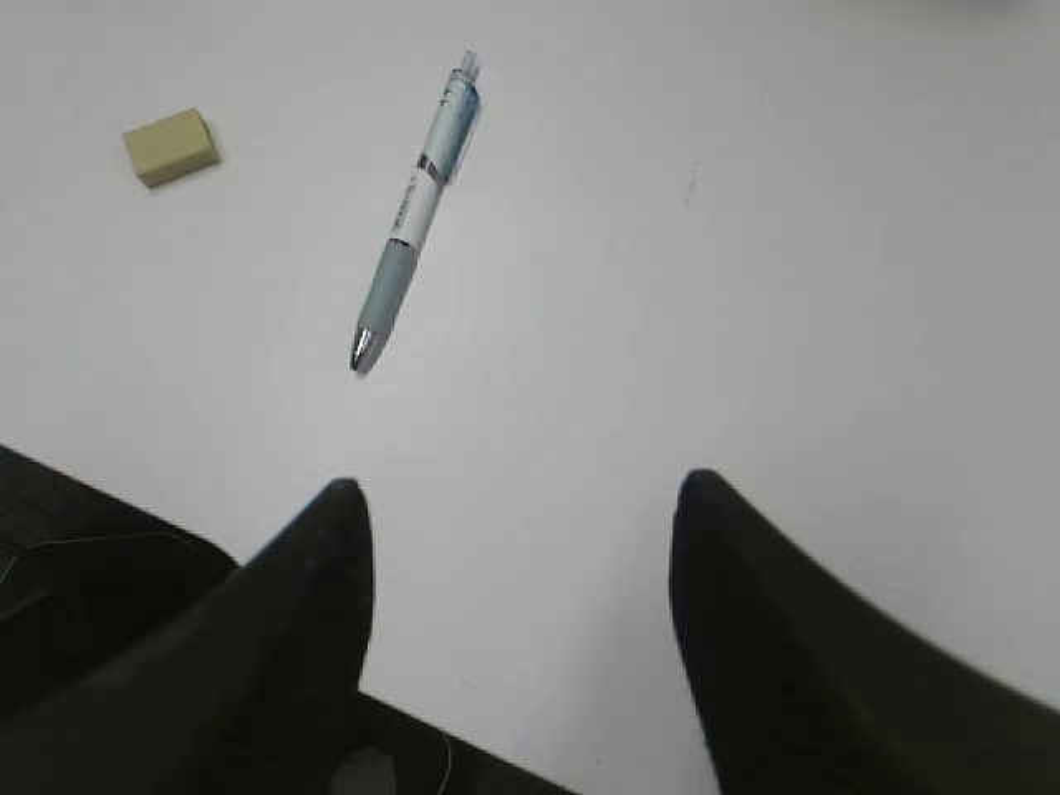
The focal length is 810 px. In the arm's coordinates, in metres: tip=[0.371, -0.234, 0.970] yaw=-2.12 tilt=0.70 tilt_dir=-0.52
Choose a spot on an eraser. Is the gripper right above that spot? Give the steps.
Eraser: pixel (171, 148)
Where the gripper would land: (531, 572)
Gap right in the picture ≈ -0.142 m
Gap up in the picture ≈ 0.169 m
Picture right, in the arm's axes = (cos(yaw), sin(yaw)) = (cos(-2.12), sin(-2.12)) = (-0.522, -0.853)
Picture up, in the arm's axes = (-sin(yaw), cos(yaw)) = (0.853, -0.522)
Move = gap right × picture right + gap up × picture up = -0.142 × (-0.522, -0.853) + 0.169 × (0.853, -0.522) = (0.218, 0.033) m
Target = tip + move = (0.371, -0.234) + (0.218, 0.033) = (0.589, -0.201) m
Distance to move = √(0.218² + 0.033²) = 0.220 m
Lined up (within 0.02 m)? 0.220 ≥ 0.02, so no
